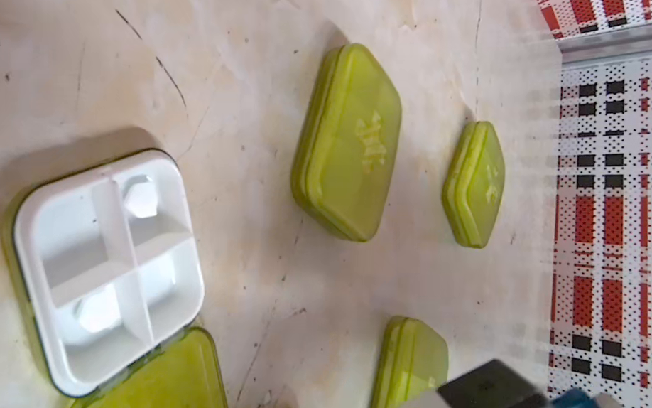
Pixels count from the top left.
Q1. Give me the depth of the white-trayed pillbox at (108,267).
A) 85 mm
B) 150 mm
A1. B)

Q2. In this picture, how far from the camera is the surface at (459,270)?
A) 479 mm
B) 242 mm
A2. A)

Q3. ok so the surface at (645,113) and the surface at (481,219), which one is further away from the camera in this shot
A) the surface at (645,113)
B) the surface at (481,219)
A3. A)

Q4. I need to know: is the surface at (312,375) nearer the camera than the surface at (36,235) is?
A) Yes
B) No
A4. B)

Q5. Tell me the distance from the camera to the surface at (236,41).
A) 1077 mm
B) 225 mm
C) 492 mm
A5. B)

Q6. what's the real distance the surface at (481,219) to the white-trayed pillbox at (108,267)
A) 365 mm
B) 623 mm
C) 214 mm
A6. A)

Q7. Work out how far the surface at (403,360) is from the camera's viewpoint.
A) 1052 mm
B) 500 mm
C) 344 mm
D) 725 mm
A7. C)

